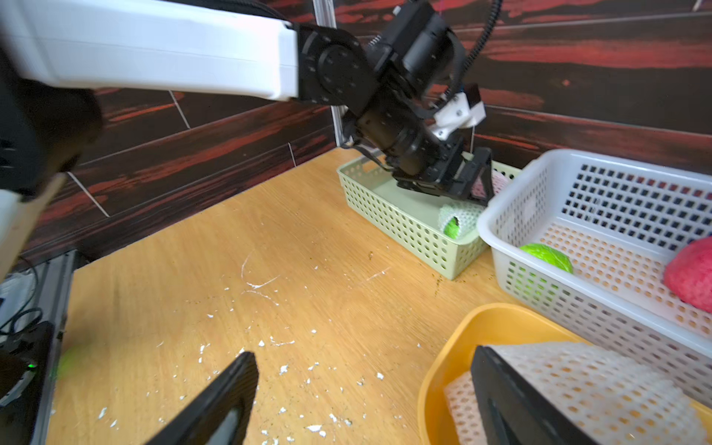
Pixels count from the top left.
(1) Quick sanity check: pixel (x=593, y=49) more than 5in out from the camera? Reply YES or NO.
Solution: YES
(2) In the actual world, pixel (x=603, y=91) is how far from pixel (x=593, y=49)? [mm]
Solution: 53mm
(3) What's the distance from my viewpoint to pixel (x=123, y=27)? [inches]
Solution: 7.0in
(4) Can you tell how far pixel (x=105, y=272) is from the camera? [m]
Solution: 0.490m
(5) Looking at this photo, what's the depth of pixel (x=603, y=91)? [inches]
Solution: 13.4in
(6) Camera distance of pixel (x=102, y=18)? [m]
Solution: 0.173m
